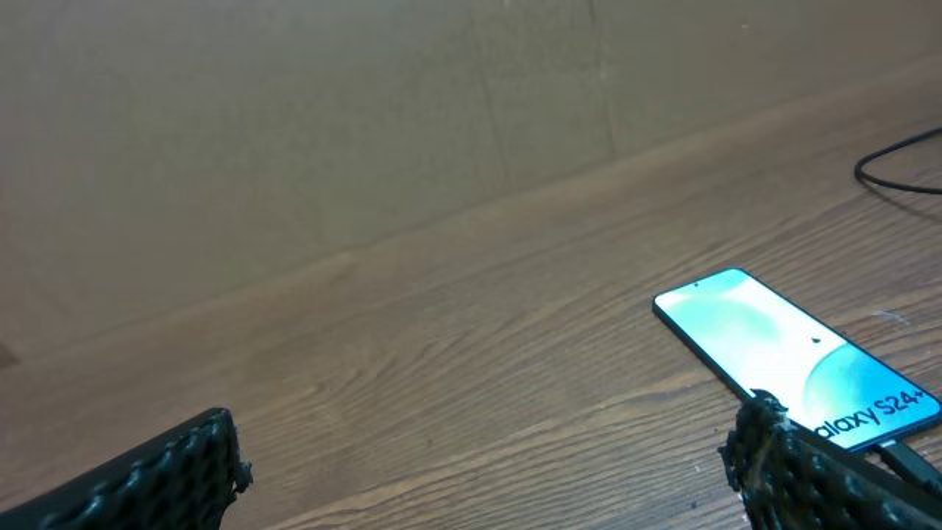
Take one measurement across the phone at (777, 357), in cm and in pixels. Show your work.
Actual size ≈ 15.6 cm
Edges: (674, 289), (899, 437)
Size in the image = √((899 - 674)² + (437 - 289)²) = 269 px
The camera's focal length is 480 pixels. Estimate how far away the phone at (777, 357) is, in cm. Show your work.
Depth = focal length · actual size / size in the image = 480 · 15.6 / 269 = 27.8 cm
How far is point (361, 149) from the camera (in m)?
0.58
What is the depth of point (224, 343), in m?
0.50
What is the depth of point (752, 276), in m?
0.37
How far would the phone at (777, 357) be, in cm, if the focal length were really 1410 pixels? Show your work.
Depth = focal length · actual size / size in the image = 1410 · 15.6 / 269 = 81.8 cm
